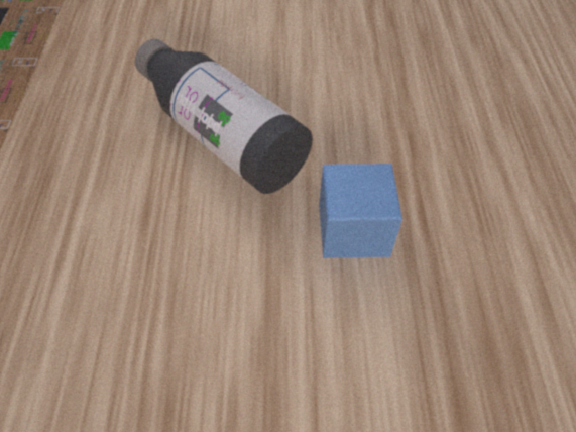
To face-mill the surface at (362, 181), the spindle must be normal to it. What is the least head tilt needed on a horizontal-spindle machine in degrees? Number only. 90
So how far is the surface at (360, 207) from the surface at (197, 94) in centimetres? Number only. 13.6
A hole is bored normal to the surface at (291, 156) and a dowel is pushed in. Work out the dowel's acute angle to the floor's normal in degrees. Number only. 90
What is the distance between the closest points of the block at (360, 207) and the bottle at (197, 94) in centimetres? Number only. 2.8
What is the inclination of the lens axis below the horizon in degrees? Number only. 54
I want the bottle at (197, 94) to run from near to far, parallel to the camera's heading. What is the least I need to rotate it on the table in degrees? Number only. 45
